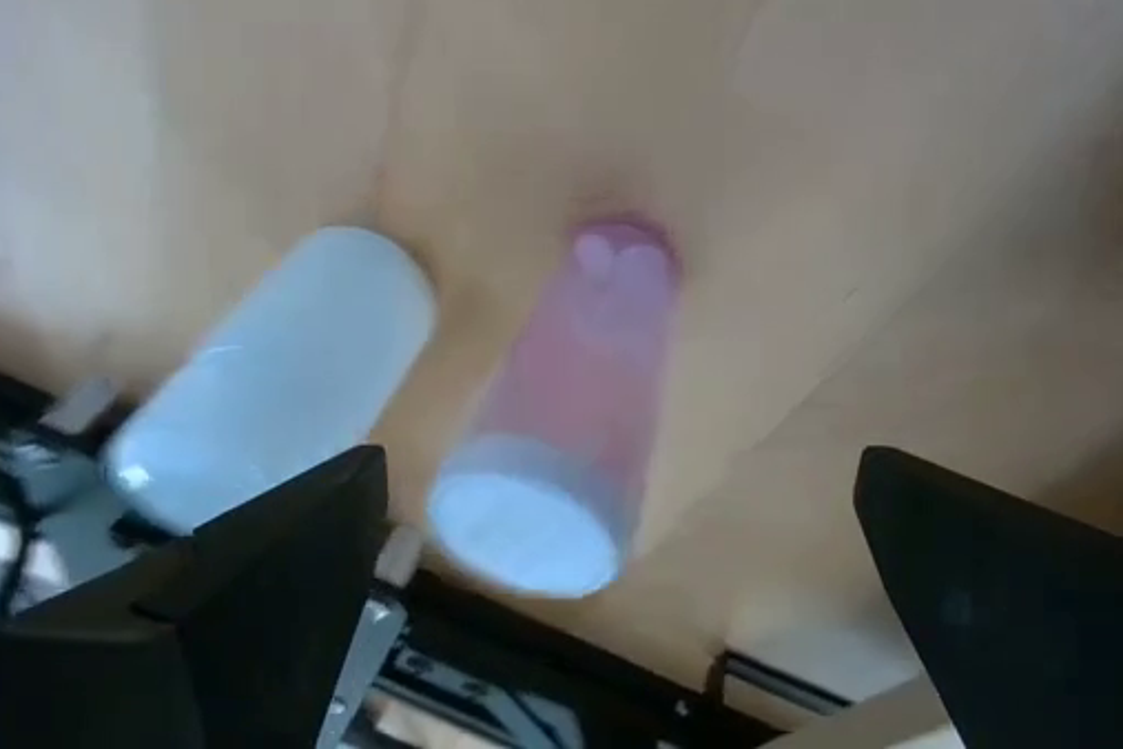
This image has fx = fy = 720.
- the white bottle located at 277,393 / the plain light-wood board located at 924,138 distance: 4 in.
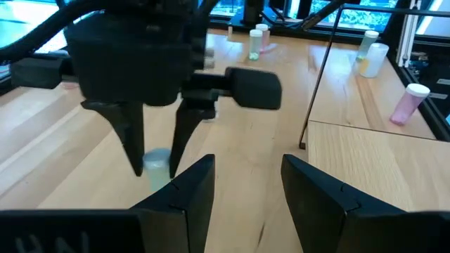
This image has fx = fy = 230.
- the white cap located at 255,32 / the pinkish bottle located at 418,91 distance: 12 in.
